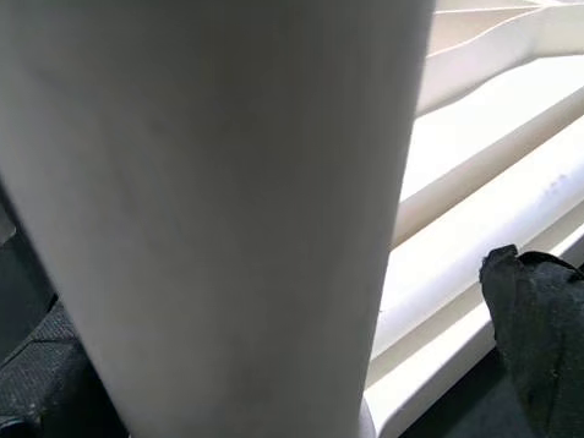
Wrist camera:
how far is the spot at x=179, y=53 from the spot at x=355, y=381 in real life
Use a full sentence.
The vector from the spot at x=355, y=381 to the spot at x=179, y=53 has a length of 1.9 inches.
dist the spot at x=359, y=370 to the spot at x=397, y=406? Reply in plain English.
Straight-line distance, the spot at x=359, y=370 to the spot at x=397, y=406: 3.3 inches.
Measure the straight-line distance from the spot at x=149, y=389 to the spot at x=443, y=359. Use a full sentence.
A string stretched from the spot at x=149, y=389 to the spot at x=443, y=359 would measure 4.4 inches.
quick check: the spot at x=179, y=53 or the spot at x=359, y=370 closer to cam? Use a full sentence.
Comparing the spot at x=179, y=53 and the spot at x=359, y=370, the smaller distance from the camera belongs to the spot at x=179, y=53.
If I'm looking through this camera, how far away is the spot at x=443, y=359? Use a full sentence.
The distance from the camera to the spot at x=443, y=359 is 5.8 inches.
